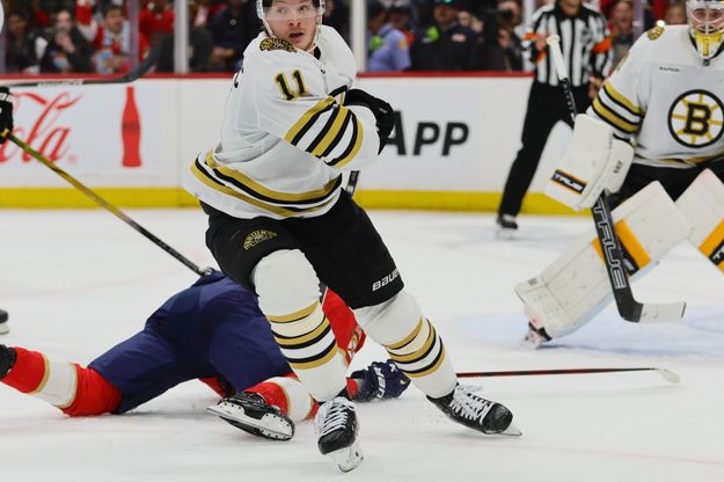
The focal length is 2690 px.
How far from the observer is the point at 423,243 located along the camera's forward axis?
455 inches

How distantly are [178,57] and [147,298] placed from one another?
612cm

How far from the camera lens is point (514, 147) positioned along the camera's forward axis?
1358 cm

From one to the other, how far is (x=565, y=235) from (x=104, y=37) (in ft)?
13.0

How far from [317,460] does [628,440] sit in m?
0.67

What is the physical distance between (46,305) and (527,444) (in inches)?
151

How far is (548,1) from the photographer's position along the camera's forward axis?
13.7 meters

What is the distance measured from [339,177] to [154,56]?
12.8ft

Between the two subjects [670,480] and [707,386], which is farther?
[707,386]

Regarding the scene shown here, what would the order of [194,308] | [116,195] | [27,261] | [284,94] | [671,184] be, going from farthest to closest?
1. [116,195]
2. [27,261]
3. [671,184]
4. [194,308]
5. [284,94]

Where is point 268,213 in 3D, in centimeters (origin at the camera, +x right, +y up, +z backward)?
(-17, 5, -494)

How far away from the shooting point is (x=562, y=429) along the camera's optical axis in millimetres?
5406

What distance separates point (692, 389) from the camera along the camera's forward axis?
20.3ft

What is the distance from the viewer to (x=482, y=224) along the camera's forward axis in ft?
42.5

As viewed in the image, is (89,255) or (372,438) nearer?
(372,438)

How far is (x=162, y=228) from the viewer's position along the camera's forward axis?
1260cm

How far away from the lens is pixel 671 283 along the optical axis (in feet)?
31.4

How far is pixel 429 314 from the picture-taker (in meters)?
8.33

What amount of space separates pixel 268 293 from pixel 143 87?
959 centimetres

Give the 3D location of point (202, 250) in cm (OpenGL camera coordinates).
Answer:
(-67, -4, -1123)

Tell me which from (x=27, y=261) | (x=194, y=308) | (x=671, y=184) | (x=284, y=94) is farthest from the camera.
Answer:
(x=27, y=261)

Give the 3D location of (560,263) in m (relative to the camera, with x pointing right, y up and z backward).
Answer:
(0.54, -0.06, -7.32)

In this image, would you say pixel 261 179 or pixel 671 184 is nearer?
pixel 261 179
